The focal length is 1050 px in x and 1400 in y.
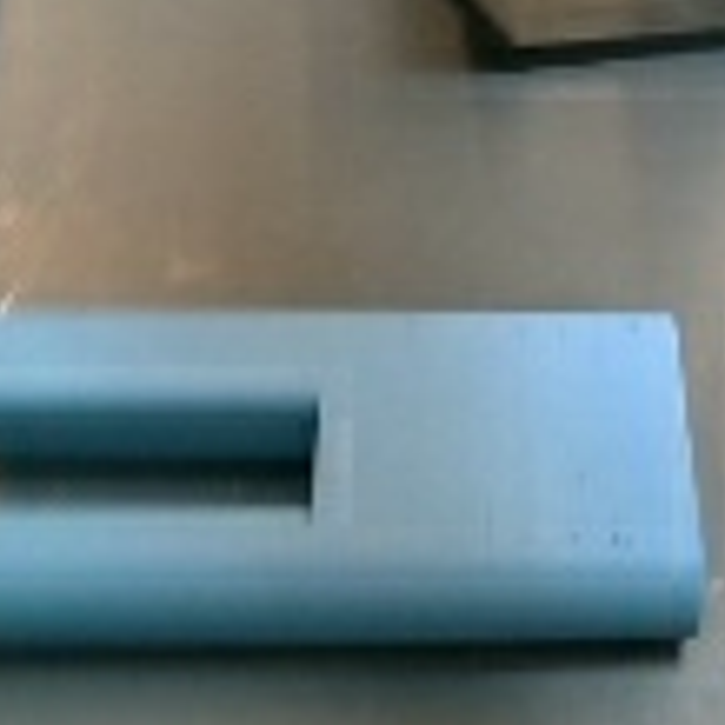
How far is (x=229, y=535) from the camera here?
0.674ft

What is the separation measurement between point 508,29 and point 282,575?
0.131 meters

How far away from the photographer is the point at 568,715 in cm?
20.5

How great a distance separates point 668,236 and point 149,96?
13.8 centimetres

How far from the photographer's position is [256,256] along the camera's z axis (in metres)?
0.257

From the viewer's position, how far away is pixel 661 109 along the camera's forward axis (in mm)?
270

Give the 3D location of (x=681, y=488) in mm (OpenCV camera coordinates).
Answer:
(63, 19, 201)

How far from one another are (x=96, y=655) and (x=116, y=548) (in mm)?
22

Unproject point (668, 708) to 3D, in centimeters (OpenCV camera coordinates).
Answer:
(6.1, 5.1, 20.3)

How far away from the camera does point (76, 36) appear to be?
0.961 feet

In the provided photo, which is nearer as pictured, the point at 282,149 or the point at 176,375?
the point at 176,375

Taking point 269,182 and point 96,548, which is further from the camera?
point 269,182

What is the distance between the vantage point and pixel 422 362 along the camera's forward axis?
21.8 cm

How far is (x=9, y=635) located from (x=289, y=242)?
0.092 m

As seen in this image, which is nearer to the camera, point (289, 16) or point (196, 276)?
point (196, 276)

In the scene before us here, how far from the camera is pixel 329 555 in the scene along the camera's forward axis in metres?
0.201

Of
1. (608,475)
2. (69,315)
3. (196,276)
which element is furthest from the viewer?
(196,276)

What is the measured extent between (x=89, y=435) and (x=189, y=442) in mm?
20

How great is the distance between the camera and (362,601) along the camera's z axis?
20.0cm

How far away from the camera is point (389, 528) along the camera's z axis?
0.665 ft

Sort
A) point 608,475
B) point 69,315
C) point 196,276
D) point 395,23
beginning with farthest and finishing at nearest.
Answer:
point 395,23, point 196,276, point 69,315, point 608,475

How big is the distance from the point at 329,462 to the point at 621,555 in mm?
59

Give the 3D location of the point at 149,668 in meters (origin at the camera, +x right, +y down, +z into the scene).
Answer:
(-0.041, 0.045, 0.215)
